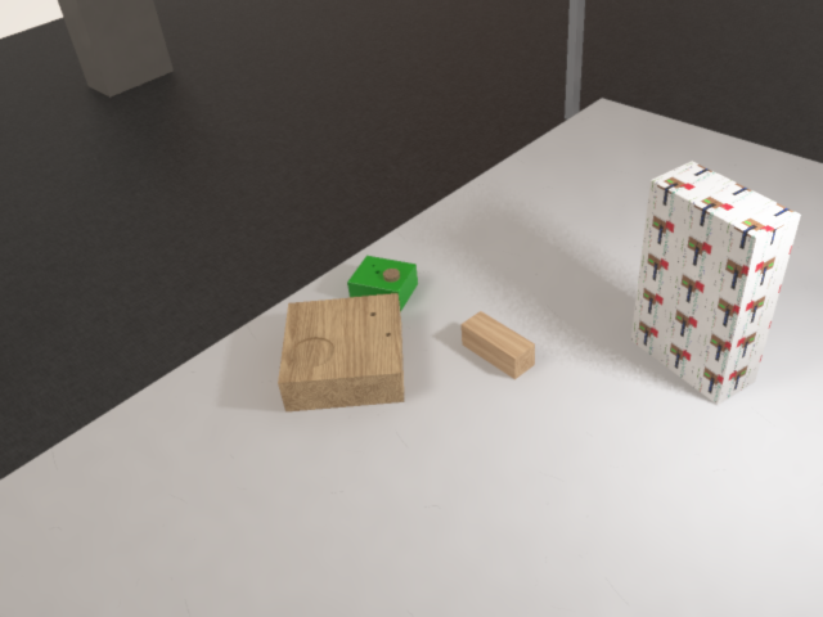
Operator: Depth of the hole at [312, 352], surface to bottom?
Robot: 0.4 cm.
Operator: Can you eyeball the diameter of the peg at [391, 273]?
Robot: 2.2 cm.
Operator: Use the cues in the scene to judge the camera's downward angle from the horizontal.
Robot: 40°.
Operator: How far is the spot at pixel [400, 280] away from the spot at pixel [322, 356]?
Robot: 17.9 cm.
